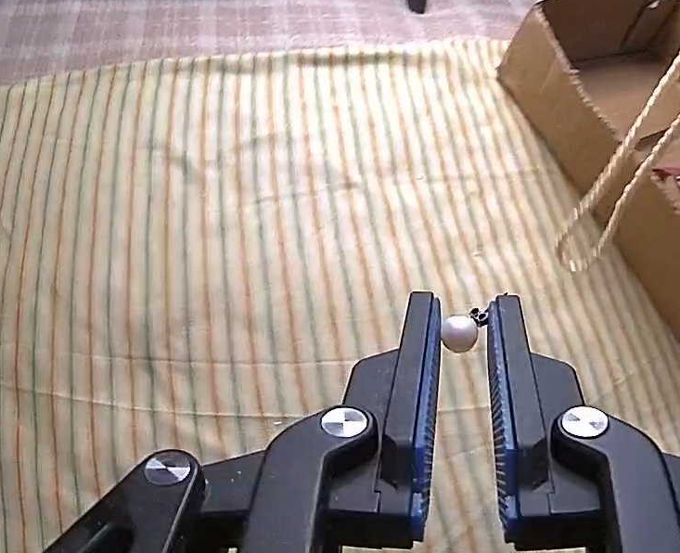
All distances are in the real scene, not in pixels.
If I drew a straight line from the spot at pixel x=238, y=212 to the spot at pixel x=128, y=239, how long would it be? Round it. 2 inches
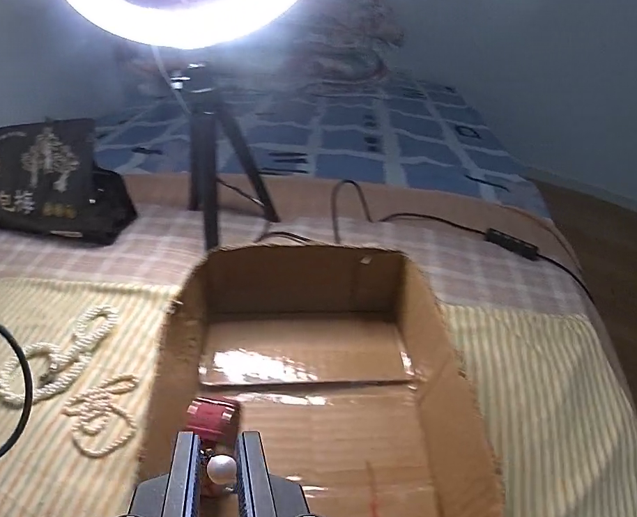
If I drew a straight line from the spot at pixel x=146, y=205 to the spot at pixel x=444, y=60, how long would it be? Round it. 53 inches
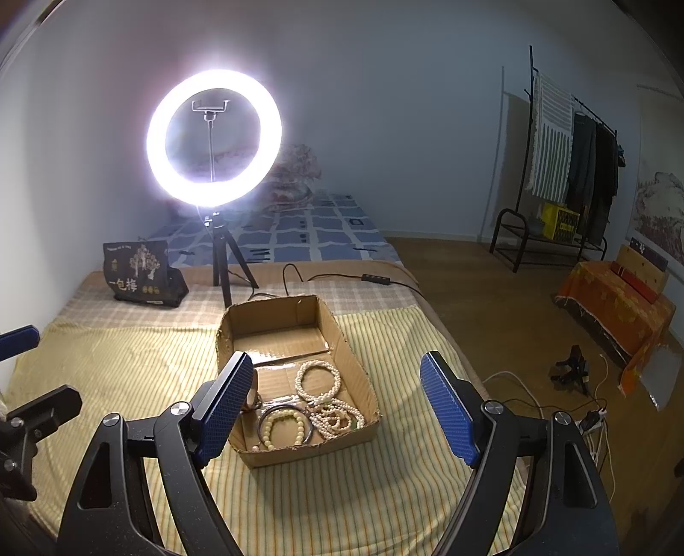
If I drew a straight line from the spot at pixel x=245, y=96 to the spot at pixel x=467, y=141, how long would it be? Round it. 71 inches
